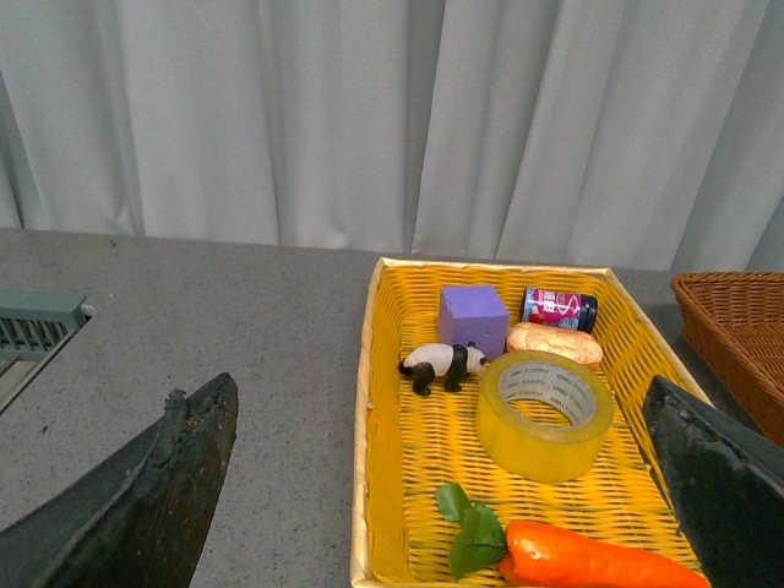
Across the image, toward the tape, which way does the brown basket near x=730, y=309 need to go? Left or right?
left
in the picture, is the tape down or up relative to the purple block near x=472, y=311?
down
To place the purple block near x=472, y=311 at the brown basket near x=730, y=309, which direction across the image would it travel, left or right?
right
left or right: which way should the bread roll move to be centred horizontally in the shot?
left
